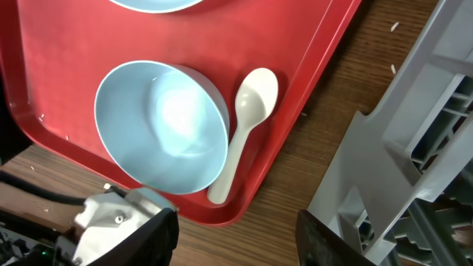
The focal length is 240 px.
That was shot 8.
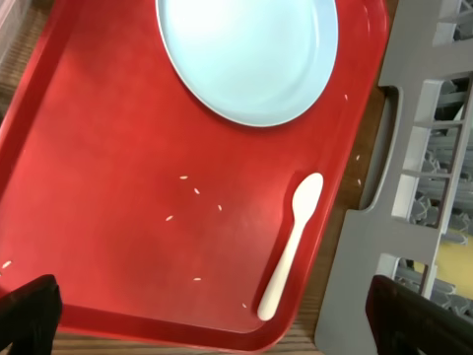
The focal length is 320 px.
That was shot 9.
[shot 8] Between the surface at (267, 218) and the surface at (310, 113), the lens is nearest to the surface at (310, 113).
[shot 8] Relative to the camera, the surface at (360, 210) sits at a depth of 16.2 cm.
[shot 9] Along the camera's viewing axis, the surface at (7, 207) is 21.2 cm out.
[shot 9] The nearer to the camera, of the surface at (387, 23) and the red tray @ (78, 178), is the red tray @ (78, 178).
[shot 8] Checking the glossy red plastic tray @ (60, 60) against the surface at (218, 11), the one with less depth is the surface at (218, 11).
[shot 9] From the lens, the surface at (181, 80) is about 26.8 cm away.
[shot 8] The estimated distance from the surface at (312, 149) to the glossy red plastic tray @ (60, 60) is 26.7 cm.
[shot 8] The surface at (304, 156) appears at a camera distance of 22.2 cm.
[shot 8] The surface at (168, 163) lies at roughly 23.7 cm from the camera.
